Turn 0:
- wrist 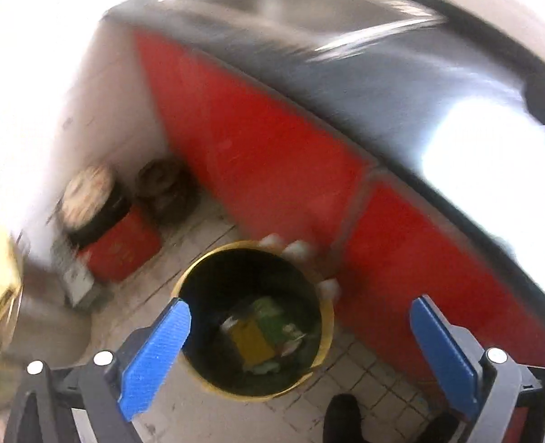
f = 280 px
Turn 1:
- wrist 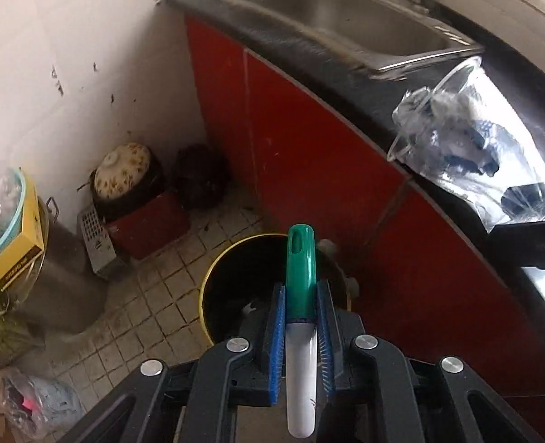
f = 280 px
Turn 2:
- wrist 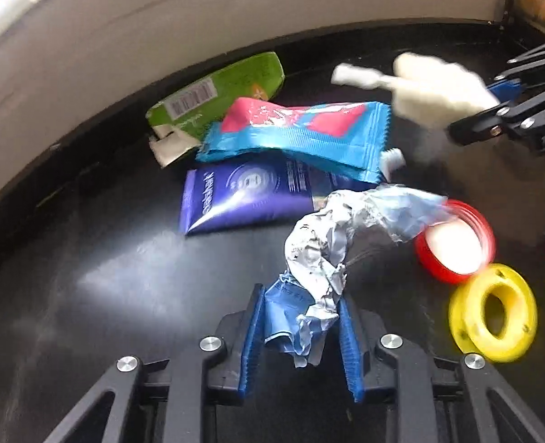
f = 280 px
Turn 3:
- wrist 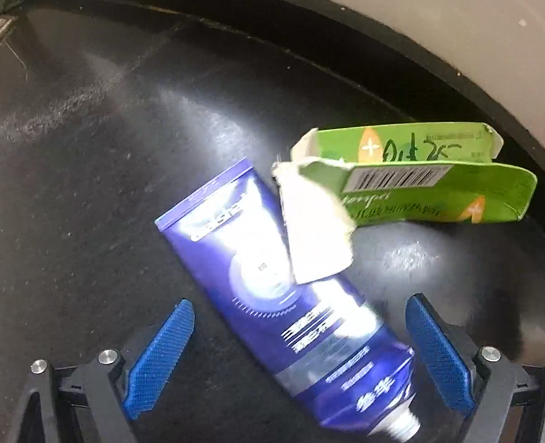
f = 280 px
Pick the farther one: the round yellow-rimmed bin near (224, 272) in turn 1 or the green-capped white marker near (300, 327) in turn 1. The round yellow-rimmed bin.
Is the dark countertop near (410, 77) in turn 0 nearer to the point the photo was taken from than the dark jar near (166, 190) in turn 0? Yes.
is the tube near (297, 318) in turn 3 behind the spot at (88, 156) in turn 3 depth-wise No.
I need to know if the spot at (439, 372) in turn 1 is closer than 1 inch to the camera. No.
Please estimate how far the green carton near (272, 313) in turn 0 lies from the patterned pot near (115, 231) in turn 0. 21.2 inches.
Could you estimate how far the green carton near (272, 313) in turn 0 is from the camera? 22.7 inches.
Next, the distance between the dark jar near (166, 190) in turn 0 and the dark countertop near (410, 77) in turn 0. 32.0 inches.
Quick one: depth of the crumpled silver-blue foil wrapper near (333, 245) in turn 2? 4.3 inches.
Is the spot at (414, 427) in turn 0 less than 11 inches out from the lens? No.
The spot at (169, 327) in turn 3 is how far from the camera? 3.4 inches.
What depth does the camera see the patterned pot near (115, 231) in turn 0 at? 29.8 inches.
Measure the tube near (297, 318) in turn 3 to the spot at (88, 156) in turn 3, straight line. 5.0 inches.
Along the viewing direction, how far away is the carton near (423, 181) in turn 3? 3.6 inches.
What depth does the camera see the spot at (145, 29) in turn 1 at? 23.7 inches.
